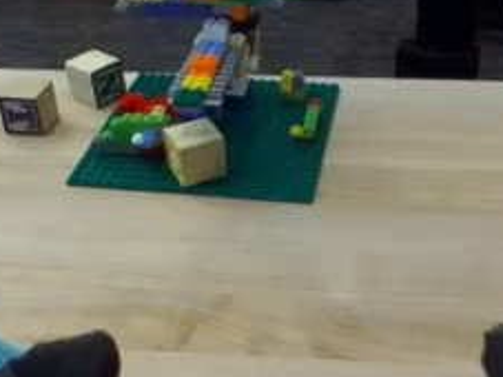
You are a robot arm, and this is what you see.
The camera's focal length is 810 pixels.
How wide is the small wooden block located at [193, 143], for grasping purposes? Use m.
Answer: Maybe 0.036 meters.
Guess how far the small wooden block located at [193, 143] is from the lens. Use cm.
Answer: About 49.5 centimeters from the camera.
